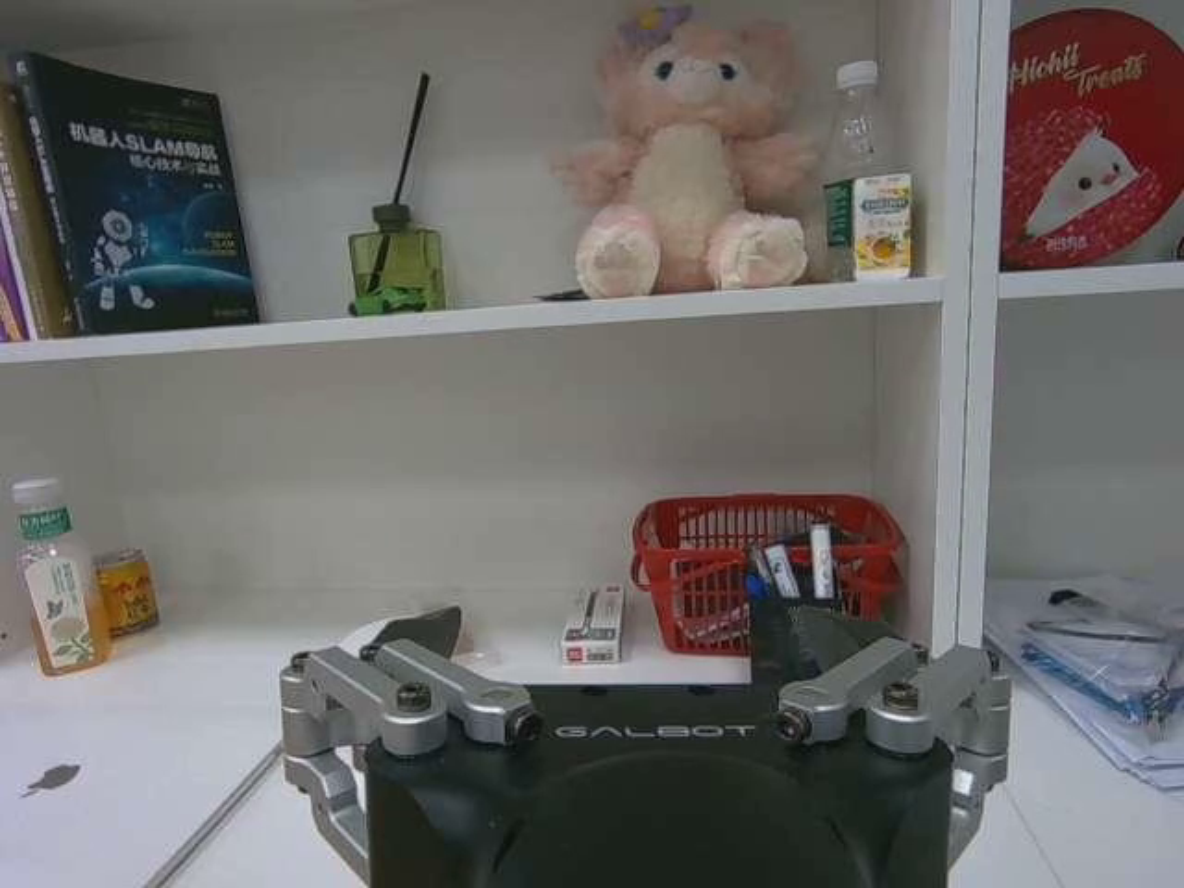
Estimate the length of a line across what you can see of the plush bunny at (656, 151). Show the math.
True size: about 21.0 cm
Edges: (566, 158), (802, 141)
Apparent size = sqrt((802 - 566)^2 + (158 - 141)^2) = 237 px
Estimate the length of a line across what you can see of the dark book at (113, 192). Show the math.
True size: about 19.3 cm
Edges: (48, 206), (229, 168)
Apparent size = sqrt((229 - 48)^2 + (206 - 168)^2) = 185 px
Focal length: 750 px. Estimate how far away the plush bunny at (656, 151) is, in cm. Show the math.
Distance from the camera = focal length * true size / apparent size = 750 * 21.0 / 237 = 66.5 cm
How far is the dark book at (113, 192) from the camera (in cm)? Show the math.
Distance from the camera = focal length * true size / apparent size = 750 * 19.3 / 185 = 78.2 cm
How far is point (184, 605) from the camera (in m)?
0.95
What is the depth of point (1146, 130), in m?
0.65
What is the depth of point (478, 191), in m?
0.83
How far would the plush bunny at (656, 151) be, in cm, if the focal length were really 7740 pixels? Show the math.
Distance from the camera = focal length * true size / apparent size = 7740 * 21.0 / 237 = 685.8 cm
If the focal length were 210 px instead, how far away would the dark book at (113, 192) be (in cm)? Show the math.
Distance from the camera = focal length * true size / apparent size = 210 * 19.3 / 185 = 21.9 cm
